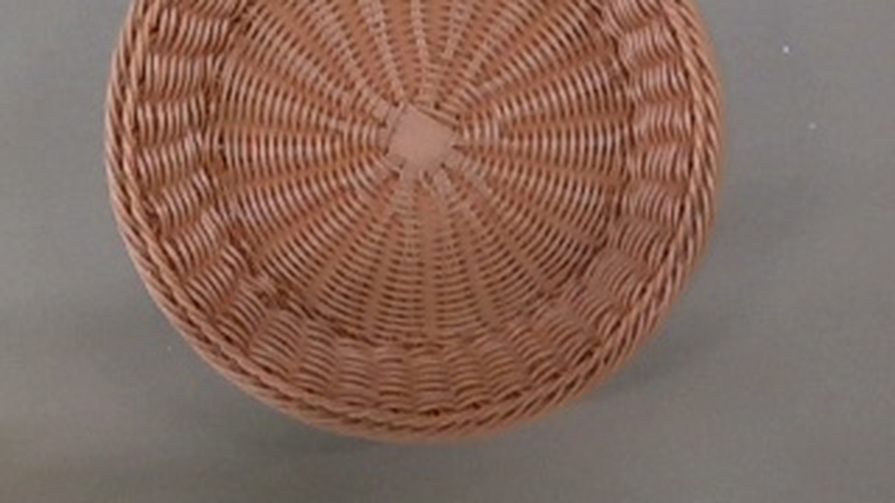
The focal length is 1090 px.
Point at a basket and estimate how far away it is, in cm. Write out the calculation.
Location: (412, 101)
Edge pixels: (107, 134), (717, 134)
Span in pixels = 717 - 107 = 610 px
True span: about 28.8 cm
Depth = focal length * true span / span in pixels = 1090 * 28.8 / 610 = 51.5 cm
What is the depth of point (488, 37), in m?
0.550
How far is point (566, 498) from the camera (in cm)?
60.7
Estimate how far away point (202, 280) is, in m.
0.544
